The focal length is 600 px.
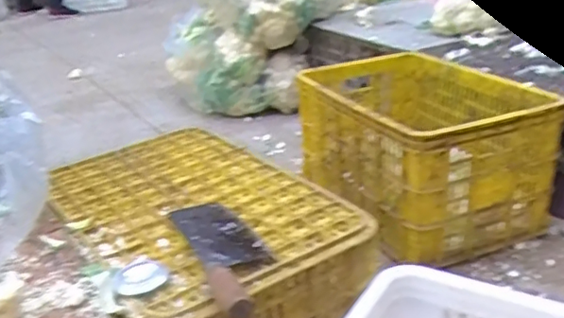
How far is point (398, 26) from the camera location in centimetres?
206.2

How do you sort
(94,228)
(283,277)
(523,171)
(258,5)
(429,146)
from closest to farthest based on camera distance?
1. (283,277)
2. (94,228)
3. (429,146)
4. (523,171)
5. (258,5)

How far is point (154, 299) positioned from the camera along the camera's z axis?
69.6 centimetres

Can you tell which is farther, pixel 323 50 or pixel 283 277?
pixel 323 50

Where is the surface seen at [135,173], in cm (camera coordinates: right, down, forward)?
(-25.7, 2.6, 104.6)

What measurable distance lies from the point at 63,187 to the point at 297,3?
128.2 cm

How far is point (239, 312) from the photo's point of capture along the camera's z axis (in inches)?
24.58

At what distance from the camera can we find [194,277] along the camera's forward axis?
2.407 feet

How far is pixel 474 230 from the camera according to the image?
126.4cm

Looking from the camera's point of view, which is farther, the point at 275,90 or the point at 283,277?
the point at 275,90

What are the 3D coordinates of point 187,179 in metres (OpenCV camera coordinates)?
(-0.162, 0.035, 1.027)

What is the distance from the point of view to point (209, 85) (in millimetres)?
2219

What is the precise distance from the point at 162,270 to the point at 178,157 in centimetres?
39.6

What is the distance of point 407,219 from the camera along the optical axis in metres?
1.198

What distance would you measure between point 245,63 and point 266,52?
94mm

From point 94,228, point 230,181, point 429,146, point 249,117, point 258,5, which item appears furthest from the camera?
point 249,117

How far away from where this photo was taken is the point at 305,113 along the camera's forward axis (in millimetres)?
1568

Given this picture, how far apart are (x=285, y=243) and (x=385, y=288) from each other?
16.6 centimetres

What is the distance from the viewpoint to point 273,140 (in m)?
2.019

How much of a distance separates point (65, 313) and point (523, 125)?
927mm

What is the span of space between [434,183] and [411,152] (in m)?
0.074

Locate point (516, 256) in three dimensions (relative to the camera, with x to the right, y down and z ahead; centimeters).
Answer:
(49.0, 20.3, 127.6)

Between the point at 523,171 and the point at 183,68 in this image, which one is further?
the point at 183,68
